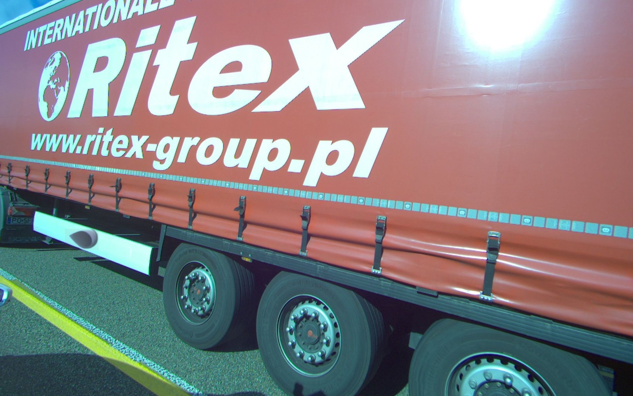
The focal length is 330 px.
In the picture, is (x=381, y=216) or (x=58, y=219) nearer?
(x=381, y=216)

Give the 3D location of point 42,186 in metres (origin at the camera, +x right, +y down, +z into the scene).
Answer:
(-4.16, -0.30, 4.90)

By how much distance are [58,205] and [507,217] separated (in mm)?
7802

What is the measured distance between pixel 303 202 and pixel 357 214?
462 millimetres

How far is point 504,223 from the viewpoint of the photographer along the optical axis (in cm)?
179

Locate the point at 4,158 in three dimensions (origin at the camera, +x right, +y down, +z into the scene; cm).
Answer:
(-563, -84, 585)

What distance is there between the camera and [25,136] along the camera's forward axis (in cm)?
521

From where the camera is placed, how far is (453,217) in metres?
1.94

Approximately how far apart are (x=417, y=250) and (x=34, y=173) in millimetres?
5712

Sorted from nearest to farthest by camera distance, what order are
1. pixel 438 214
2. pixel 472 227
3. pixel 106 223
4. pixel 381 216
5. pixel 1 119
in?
pixel 438 214 → pixel 472 227 → pixel 381 216 → pixel 106 223 → pixel 1 119

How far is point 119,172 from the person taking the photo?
377cm

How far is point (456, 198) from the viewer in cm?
224

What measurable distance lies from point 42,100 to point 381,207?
223 inches

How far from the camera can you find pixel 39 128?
498cm

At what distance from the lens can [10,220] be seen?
536 centimetres

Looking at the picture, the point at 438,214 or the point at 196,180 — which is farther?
the point at 196,180

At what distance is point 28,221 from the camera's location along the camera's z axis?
5.82 m

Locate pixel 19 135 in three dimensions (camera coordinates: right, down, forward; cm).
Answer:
(-490, -113, 534)

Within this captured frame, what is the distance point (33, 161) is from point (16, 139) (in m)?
0.68

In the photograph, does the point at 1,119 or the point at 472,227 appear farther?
the point at 1,119

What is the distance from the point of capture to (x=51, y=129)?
477cm

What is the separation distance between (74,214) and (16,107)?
6.63 feet

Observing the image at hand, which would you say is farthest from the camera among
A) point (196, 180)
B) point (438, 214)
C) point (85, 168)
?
point (85, 168)
